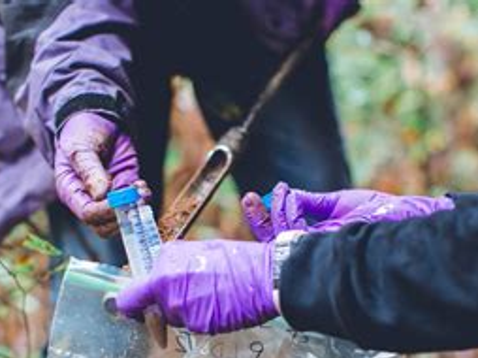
camera depth of the jacket cuff seen at (93, 104):
1.29 m.
camera depth of the small plastic tube seen at (136, 228):
1.23 m.
camera depth of the purple latex glove seen at (332, 210):
1.30 m.
